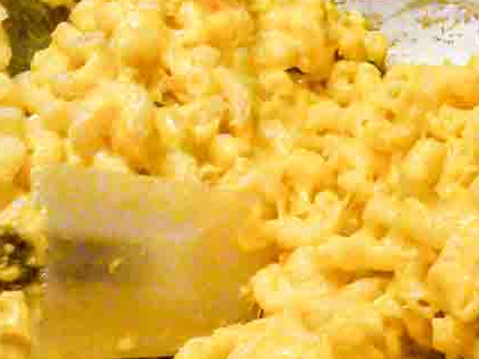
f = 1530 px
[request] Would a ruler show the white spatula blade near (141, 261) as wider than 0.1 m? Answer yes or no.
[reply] no
